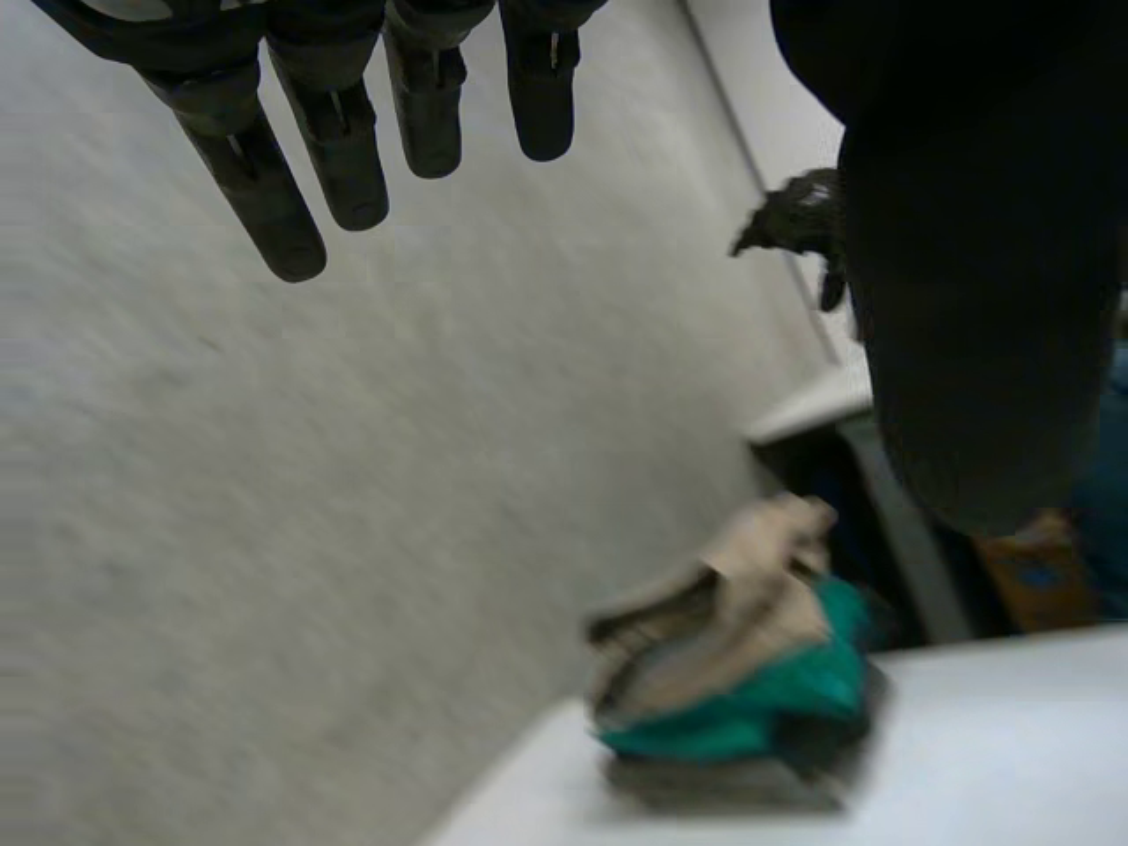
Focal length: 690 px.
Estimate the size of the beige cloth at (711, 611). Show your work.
Physical size ~ 23.5 cm
Edge pixels: (602, 666), (827, 554)
Size in the image = sqrt((827 - 602)**2 + (666 - 554)**2) = 251 px
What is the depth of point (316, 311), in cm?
86.7
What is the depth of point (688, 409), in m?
1.580
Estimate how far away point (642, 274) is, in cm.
161.3
